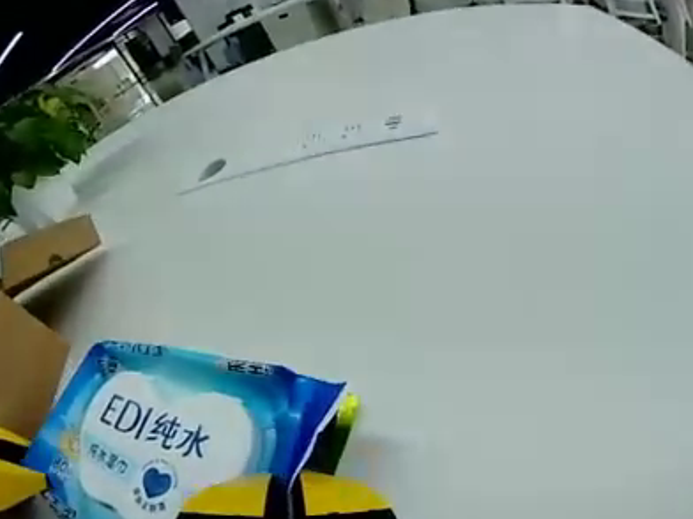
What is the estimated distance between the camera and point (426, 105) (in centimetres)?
35.7

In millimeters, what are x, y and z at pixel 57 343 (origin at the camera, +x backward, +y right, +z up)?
(-255, -258, -69)

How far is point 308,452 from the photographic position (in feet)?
0.361

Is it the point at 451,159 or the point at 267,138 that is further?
the point at 267,138

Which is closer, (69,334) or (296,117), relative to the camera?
(69,334)

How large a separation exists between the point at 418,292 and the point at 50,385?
0.994 ft

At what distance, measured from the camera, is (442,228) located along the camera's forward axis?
0.740 feet

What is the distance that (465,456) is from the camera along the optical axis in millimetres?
131

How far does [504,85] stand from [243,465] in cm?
41.1

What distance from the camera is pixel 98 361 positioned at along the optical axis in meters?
0.184

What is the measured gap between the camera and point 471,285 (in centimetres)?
19.1

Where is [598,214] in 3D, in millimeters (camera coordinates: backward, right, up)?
(-195, 159, 34)

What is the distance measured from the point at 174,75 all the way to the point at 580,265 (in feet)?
17.555

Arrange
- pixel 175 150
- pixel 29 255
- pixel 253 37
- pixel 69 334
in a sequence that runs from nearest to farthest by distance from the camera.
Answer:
pixel 29 255 < pixel 69 334 < pixel 175 150 < pixel 253 37

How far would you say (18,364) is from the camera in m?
0.205

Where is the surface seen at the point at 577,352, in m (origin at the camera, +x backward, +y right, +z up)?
(-0.145, 0.108, -0.037)

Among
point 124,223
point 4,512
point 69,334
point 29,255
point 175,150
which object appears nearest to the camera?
point 4,512

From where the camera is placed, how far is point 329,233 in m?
0.256

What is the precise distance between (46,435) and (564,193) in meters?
0.352

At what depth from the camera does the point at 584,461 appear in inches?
4.39

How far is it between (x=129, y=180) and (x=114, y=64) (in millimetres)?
5655

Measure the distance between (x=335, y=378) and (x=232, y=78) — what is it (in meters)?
0.869

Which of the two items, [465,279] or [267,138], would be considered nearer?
[465,279]
